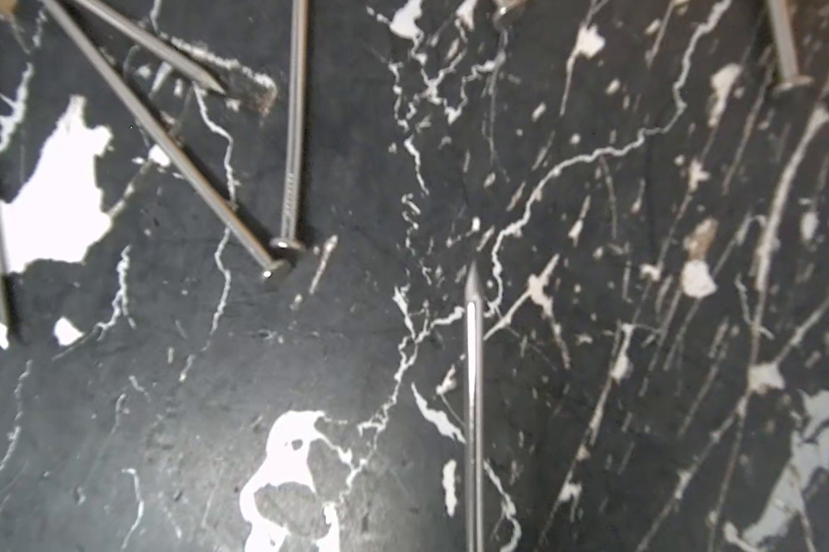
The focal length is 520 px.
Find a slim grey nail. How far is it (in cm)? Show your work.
Location: (125, 94)
Endpoints: (43, 4), (278, 275)
Size in pixels = sqrt((278 - 43)^2 + (275 - 4)^2) = 359 px
Real size ≈ 7.4 cm
Depth = focal length * real size / size in pixels = 520 * 7.4 / 359 = 10.7 cm
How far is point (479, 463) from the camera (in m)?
0.110
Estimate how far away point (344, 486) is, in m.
0.114
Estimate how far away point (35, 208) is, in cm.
11.4
